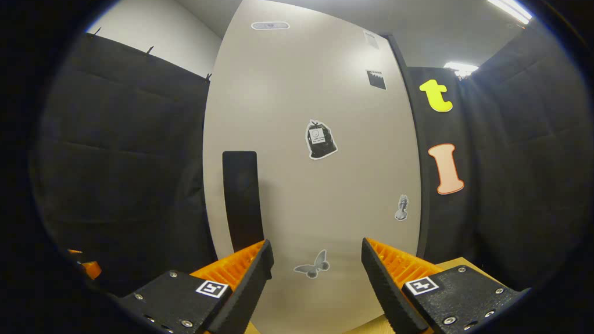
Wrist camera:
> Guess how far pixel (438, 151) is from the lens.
about 74.8 cm
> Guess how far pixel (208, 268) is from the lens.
about 9.1 cm
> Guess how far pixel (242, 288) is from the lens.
about 7.9 cm
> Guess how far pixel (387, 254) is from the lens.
about 10.8 cm
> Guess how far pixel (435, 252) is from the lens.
about 64.6 cm
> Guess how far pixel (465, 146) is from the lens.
about 68.9 cm
